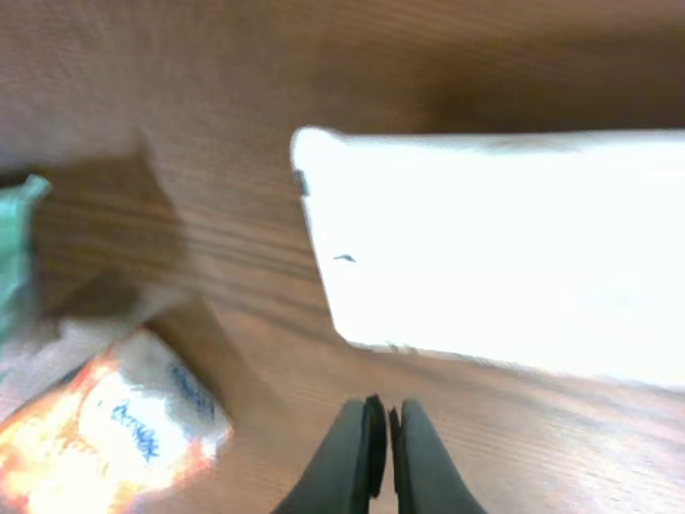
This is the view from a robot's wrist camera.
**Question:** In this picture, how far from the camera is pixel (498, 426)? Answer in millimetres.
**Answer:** About 162 millimetres

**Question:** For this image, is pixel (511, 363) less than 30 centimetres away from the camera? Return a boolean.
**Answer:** True

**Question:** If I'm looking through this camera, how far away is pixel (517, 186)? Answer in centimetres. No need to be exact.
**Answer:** About 12 centimetres

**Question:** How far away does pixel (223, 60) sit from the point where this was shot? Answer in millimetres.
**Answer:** About 139 millimetres

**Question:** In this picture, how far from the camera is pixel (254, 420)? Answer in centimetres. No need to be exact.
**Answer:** About 18 centimetres

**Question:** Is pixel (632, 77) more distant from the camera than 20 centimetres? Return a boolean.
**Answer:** False

